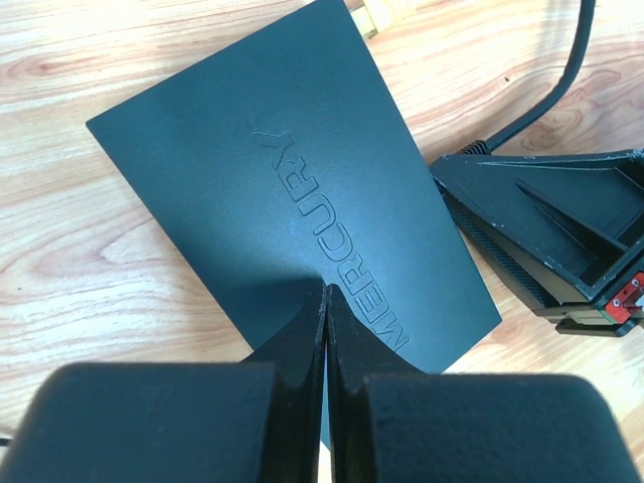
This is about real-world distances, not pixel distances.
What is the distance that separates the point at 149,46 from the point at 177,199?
63 millimetres

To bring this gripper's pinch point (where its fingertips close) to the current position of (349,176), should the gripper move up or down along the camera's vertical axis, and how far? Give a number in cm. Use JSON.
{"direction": "up", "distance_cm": 4.6}

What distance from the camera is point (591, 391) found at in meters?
0.032

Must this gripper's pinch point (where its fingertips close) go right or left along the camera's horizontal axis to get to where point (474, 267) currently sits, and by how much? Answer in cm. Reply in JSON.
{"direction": "right", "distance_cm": 6.6}

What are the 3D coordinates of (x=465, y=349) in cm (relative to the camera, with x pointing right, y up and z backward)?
(6.2, -4.7, -17.6)

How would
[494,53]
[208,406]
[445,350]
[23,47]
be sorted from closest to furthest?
[208,406] → [23,47] → [445,350] → [494,53]

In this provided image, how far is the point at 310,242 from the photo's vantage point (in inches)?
5.73

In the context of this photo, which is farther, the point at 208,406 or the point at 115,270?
the point at 115,270

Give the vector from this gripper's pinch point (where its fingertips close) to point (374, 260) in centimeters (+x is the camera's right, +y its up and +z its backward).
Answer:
(1.9, 1.4, -0.6)

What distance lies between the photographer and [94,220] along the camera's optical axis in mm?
145

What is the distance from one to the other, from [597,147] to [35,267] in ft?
0.933

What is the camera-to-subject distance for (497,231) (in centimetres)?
15.9

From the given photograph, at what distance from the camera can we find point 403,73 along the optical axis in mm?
180

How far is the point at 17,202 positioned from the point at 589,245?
8.34 inches

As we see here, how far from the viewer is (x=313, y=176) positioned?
14.2 centimetres

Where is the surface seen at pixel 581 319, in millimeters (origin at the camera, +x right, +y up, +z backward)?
(101, -30, -156)

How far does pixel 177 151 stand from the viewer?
12.7 cm

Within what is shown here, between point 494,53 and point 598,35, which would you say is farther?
point 598,35

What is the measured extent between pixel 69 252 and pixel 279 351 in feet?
0.343

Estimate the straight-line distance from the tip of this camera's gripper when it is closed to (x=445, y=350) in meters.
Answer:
0.063

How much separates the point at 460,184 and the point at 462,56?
7.0 cm

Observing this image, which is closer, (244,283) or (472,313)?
(244,283)

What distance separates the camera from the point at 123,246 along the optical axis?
149 mm

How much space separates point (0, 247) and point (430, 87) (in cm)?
18.7

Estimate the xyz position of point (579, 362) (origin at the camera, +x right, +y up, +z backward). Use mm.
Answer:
(156, -74, -242)

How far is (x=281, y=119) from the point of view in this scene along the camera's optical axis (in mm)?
136

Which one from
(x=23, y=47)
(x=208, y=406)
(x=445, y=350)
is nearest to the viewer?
(x=208, y=406)
